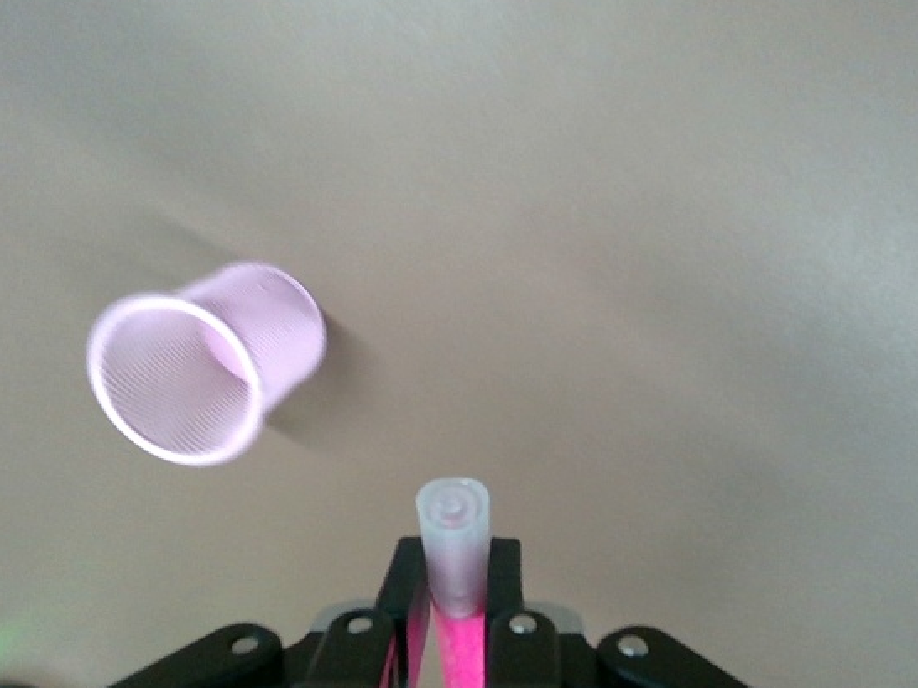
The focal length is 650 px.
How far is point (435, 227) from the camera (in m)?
0.377
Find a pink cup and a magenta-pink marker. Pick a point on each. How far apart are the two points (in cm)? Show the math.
Pink cup: at (188, 366), depth ≈ 39.3 cm
Magenta-pink marker: at (453, 505), depth ≈ 13.5 cm
Offset across the image ≈ 18.0 cm
Depth offset = 39.3 − 13.5 = 25.8 cm
Straight-line distance = √(offset across the image² + depth offset²) = √(18.0² + 25.8²) = 31.5 cm
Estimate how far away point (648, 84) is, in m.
0.339
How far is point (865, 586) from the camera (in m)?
0.426
